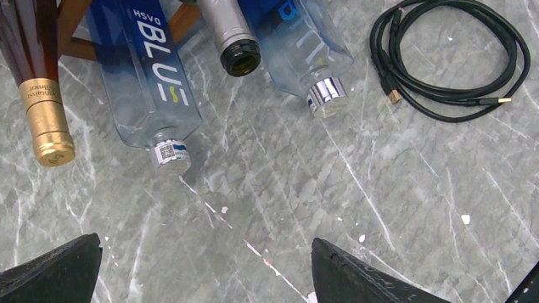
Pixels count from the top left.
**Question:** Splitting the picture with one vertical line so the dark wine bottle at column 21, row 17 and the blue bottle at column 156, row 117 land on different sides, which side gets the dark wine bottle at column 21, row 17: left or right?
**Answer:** left

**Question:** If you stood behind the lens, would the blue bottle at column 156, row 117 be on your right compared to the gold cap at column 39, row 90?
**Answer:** yes

